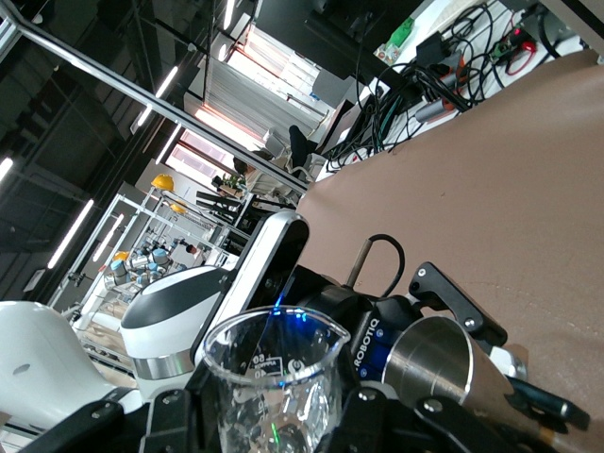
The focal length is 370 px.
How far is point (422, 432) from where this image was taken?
0.103m

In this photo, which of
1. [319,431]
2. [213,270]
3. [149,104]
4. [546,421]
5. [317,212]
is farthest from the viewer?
[149,104]

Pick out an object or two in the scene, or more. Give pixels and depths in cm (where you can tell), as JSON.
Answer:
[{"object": "beaker", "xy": [275, 378]}, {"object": "steel cup", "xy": [444, 363], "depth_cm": 15.5}]

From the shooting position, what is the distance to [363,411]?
10.5 centimetres

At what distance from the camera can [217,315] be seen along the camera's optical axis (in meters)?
0.241

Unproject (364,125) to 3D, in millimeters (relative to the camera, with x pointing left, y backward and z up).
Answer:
(-183, -1103, 309)

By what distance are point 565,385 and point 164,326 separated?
0.322 metres

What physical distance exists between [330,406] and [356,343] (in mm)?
116

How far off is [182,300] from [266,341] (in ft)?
0.602

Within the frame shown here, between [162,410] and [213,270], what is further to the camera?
[213,270]

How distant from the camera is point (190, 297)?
1.046ft

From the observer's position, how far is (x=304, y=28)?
96.9cm

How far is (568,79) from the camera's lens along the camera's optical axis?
1.414ft

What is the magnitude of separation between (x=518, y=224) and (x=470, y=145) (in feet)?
0.678

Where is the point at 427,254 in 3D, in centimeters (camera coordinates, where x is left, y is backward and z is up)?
(-17.8, -52.8, -3.8)

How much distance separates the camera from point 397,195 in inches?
28.01

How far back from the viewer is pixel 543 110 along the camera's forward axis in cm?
45.3

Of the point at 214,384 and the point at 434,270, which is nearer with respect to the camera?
the point at 214,384
